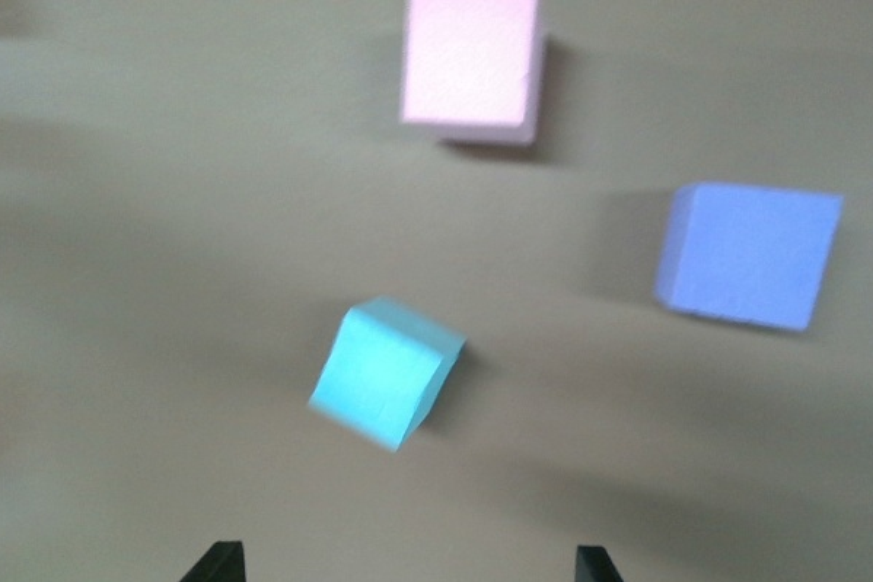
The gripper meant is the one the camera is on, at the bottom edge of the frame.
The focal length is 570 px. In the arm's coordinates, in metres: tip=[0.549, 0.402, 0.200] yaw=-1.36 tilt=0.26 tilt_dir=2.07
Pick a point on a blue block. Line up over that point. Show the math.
Blue block: at (748, 247)
Spot straight below the gripper: (512, 385)
Gap right in the picture ≈ 0.116 m
Gap up in the picture ≈ 0.086 m
Picture right, in the arm's axes = (cos(yaw), sin(yaw)) = (cos(-1.36), sin(-1.36)) = (0.209, -0.978)
Picture up, in the arm's axes = (-sin(yaw), cos(yaw)) = (0.978, 0.209)
Move = gap right × picture right + gap up × picture up = 0.116 × (0.209, -0.978) + 0.086 × (0.978, 0.209) = (0.108, -0.095) m
Target = tip + move = (0.549, 0.402) + (0.108, -0.095) = (0.657, 0.307) m
Length of the move = √(0.108² + (-0.095)²) = 0.144 m
Lined up already (within 0.02 m)? 0.144 ≥ 0.02, so no
